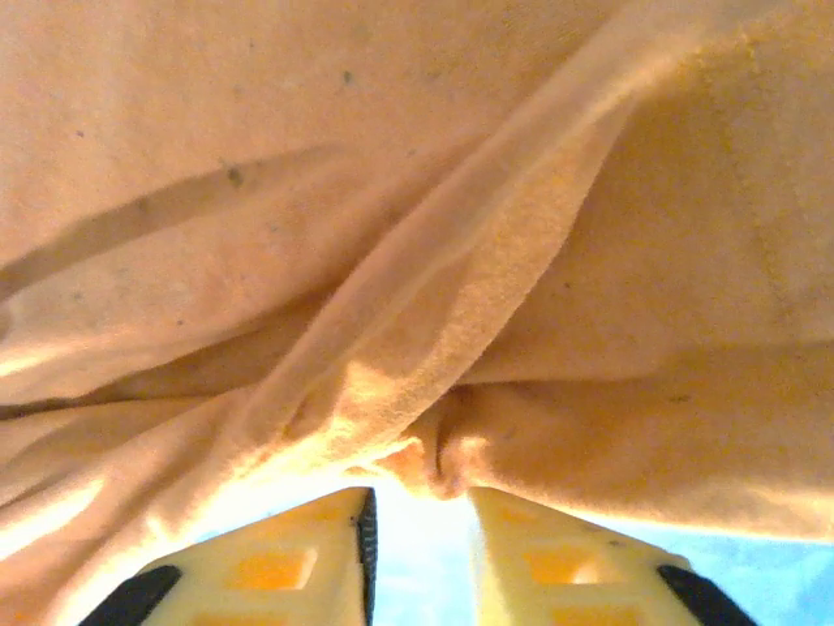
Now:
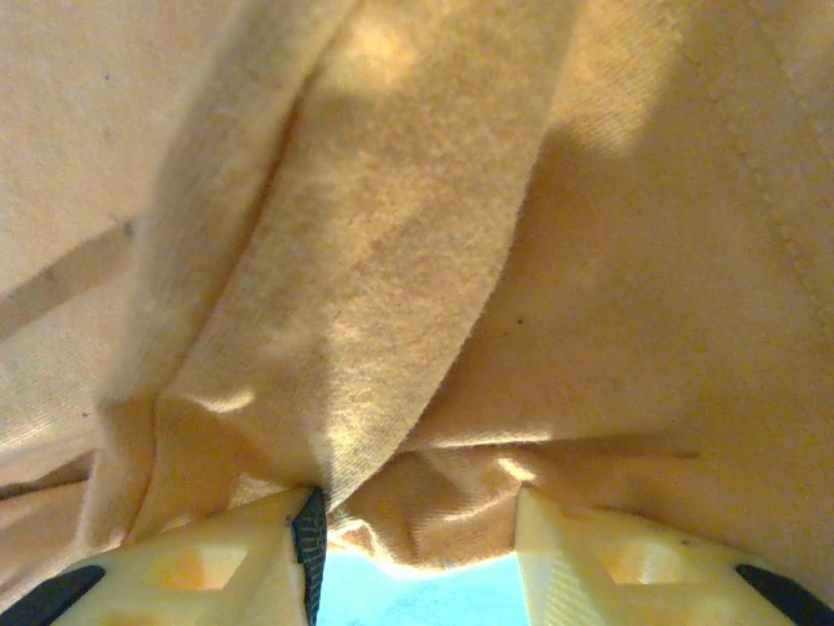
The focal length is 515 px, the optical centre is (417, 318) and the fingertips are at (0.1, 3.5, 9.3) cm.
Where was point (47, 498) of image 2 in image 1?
[86, 415]
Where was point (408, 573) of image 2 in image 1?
[425, 494]
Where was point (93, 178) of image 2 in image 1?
[212, 125]
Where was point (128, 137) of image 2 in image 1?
[256, 96]
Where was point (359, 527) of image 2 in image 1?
[405, 447]
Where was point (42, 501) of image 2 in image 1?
[83, 417]
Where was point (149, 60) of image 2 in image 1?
[294, 39]
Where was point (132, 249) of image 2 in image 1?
[234, 191]
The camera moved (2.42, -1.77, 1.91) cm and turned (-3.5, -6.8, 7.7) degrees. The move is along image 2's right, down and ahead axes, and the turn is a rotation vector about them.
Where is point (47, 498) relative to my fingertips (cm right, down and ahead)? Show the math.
Match in image 1: (86, 415)
Lens distortion: small
Corrected for the turn = (86, 415) rotated by (3.5, 6.8, -7.7) degrees = (182, 414)
Shift in x = 182 - 47 = 135 px
Pixels from centre = 182 - 417 = -235 px
Depth = (focal length * move right - pixels from centre * move ahead) / shift = (515 * 2.42 - (-235) * 1.91) / 135 = (1246.3 - (-448.85)) / 135 = 1695.15 / 135 = 12.6 cm
Right of the camera ~ -9.2 cm
Down from the camera ~ 4.5 cm
From the fingertips = (right, down, depth) - fingertips = (-9.2, 4.5, 12.6) - (0.1, 3.5, 9.3) = (-9.3, 1.0, 3.3) cm
Between the fingers? no
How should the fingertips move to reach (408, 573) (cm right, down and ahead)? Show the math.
Match in image 1: (425, 494)
Lens distortion: small
Corrected for the turn = (425, 494) rotated by (3.5, 6.8, -7.7) degrees = (507, 455)
Shift in y = 455 - 573 = -118 px
Pixels from centre = 455 - 318 = 137 px
Depth = (focal length * move down - pixels from centre * move ahead) / shift = (515 * (-1.77) - 137 * 1.91) / (-118) = (-911.55 - 261.67) / (-118) = -1173.22 / (-118) = 9.9 cm
Right of the camera = (x - centre x) * depth / focal length = (408 - 417) * 9.9 / 515 = -0.2 cm
Down from the camera = (y - centre y) * depth / focal length = (573 - 318) * 9.9 / 515 = 4.9 cm
From the fingertips = (right, down, depth) - fingertips = (-0.2, 4.9, 9.9) - (0.1, 3.5, 9.3) = (-0.3, 1.4, 0.6) cm
Between the fingers? maybe
